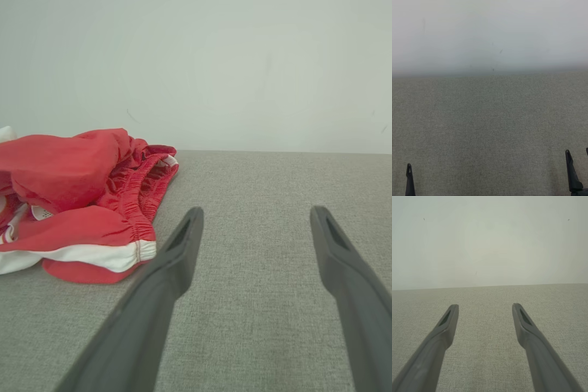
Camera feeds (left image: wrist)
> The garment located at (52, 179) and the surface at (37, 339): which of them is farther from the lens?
garment located at (52, 179)
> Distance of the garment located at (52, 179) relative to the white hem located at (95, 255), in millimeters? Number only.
77
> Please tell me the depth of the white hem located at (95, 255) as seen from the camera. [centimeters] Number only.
22.6
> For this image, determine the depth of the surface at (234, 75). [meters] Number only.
0.573
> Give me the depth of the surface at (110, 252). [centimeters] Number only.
22.6
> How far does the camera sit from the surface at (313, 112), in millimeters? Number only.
562
